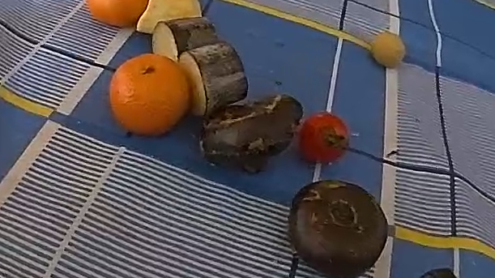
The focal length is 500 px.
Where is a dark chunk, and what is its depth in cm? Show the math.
Location: (249, 131)
Edges: (201, 144), (297, 127)
Span in pixels = √((297 − 201)² + (144 − 127)²) = 97 px
Real span ≈ 4.5 cm
Distance = focal length × real span / span in pixels = 500 × 4.5 / 97 = 23.2 cm
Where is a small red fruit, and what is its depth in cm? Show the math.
Location: (323, 138)
Edges: (323, 112), (323, 164)
Span in pixels = 164 − 112 = 52 px
Real span ≈ 2.6 cm
Distance = focal length × real span / span in pixels = 500 × 2.6 / 52 = 25.0 cm
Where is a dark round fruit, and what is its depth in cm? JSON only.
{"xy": [337, 228], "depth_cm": 20.0}
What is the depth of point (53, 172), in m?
0.223
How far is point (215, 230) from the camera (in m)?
0.215
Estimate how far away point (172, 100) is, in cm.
23.3
